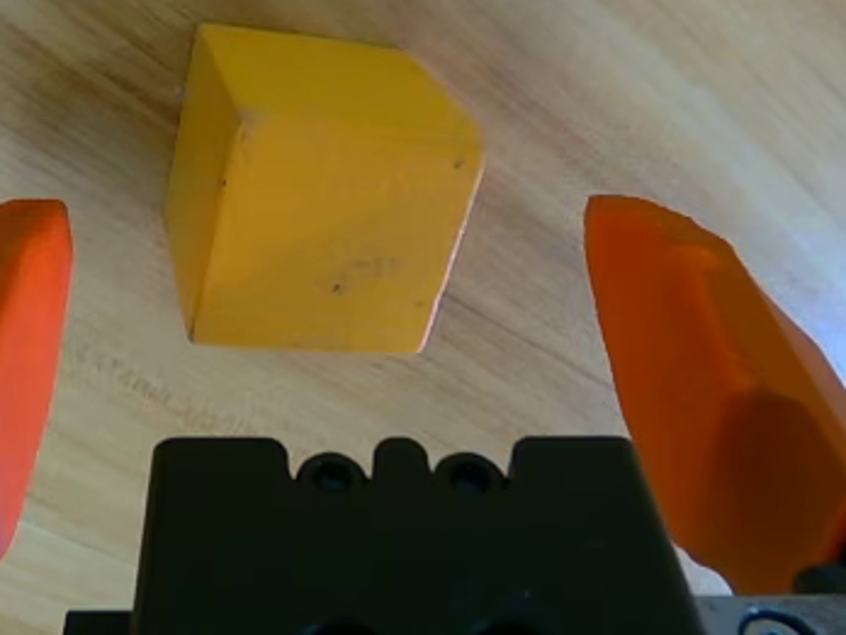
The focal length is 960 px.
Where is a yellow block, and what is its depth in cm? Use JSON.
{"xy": [326, 164], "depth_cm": 13.4}
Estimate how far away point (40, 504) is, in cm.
20.7
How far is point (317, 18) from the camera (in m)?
0.168
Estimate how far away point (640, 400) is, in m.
0.131
